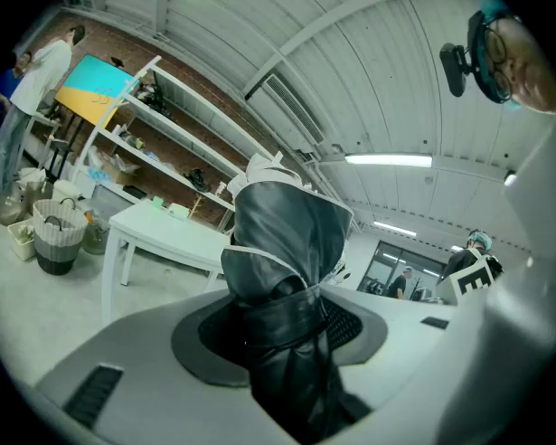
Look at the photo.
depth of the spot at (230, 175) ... 2.0 m
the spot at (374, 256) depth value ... 4.7 m
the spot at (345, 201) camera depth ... 4.1 m
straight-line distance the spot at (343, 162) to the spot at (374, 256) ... 4.3 m
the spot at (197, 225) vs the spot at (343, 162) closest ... the spot at (197, 225)
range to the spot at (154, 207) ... 0.7 m
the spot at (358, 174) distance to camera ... 2.7 m
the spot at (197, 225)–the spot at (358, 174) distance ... 3.1 m
